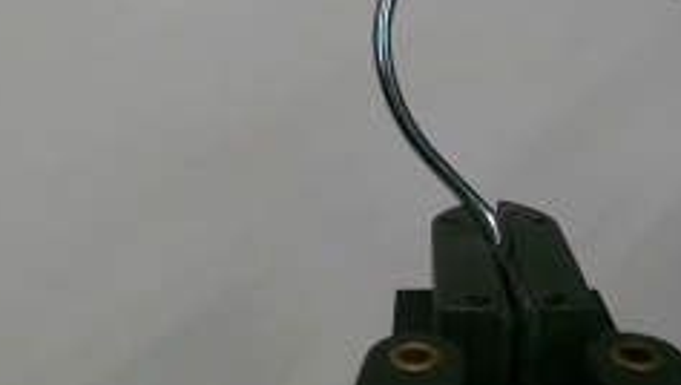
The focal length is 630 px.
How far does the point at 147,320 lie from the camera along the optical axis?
0.611 ft

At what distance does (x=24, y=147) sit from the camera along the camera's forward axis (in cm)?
22.8

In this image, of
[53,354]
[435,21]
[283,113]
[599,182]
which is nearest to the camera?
[53,354]

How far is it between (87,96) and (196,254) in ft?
0.273

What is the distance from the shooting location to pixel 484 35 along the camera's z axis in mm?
255

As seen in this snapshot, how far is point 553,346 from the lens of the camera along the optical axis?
3.01 inches

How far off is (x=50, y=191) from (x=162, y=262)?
0.049 metres

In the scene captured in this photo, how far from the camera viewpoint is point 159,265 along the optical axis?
197 millimetres

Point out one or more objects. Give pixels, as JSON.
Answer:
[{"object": "hook", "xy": [386, 4]}]

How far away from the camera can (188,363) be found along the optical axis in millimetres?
178

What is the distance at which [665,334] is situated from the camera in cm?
17.4

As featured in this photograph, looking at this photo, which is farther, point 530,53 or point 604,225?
point 530,53

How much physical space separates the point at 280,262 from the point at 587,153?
115mm

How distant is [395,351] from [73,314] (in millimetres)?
142

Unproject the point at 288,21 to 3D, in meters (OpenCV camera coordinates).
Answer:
(-0.020, -0.070, 0.263)

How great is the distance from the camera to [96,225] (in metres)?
0.207

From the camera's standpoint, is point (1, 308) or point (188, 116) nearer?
point (1, 308)

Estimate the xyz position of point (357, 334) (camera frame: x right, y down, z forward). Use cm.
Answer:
(0.5, 4.1, 17.9)
